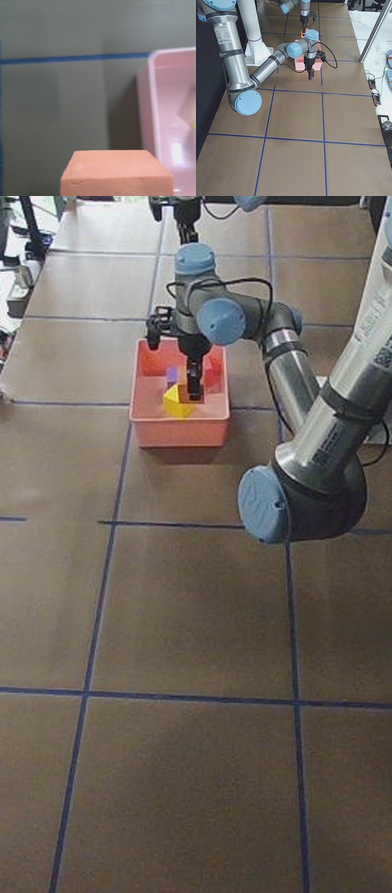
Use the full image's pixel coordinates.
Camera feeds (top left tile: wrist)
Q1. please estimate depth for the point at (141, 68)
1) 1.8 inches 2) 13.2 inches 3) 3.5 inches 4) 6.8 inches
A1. 2

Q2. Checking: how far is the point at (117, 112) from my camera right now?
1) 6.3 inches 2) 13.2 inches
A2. 2

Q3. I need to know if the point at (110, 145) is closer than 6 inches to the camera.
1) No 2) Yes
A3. 1

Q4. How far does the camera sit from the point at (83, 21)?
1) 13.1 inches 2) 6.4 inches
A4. 1

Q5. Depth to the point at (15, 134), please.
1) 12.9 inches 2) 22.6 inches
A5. 1

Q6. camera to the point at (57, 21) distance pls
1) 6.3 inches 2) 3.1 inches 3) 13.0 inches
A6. 3

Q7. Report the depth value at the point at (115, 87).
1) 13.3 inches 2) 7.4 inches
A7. 1

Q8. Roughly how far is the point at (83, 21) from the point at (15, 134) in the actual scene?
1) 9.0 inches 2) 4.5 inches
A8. 1

